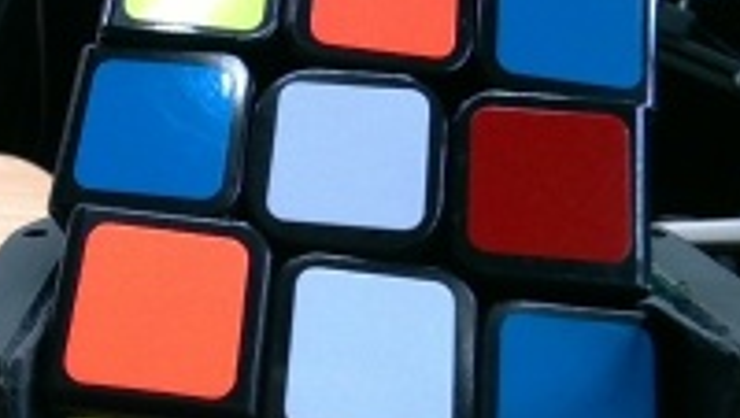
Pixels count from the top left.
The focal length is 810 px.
Distance from camera to the puzzle cube at (364, 194): does it exceed 5 centimeters? Reply YES or NO. YES
What's the camera depth reading for the point at (601, 35)? 9.0 centimeters
distance the puzzle cube at (364, 194) and the point at (127, 305) 2.6 centimeters
What's the z-distance of the point at (16, 353) from the camera? 7.0 centimeters
Estimate how far the point at (601, 35) lies from the point at (16, 353) in the physical scene. 6.8 centimeters
